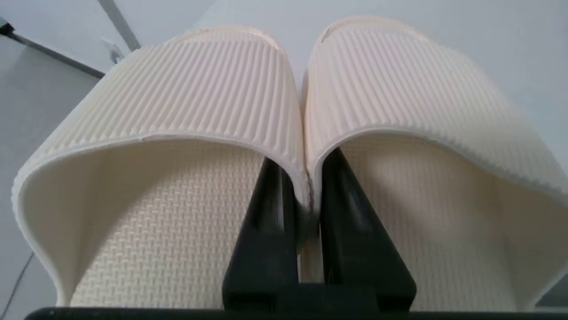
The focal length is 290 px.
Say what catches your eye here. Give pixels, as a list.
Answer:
- slippers (204, 89)

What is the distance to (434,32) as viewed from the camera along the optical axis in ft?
1.211
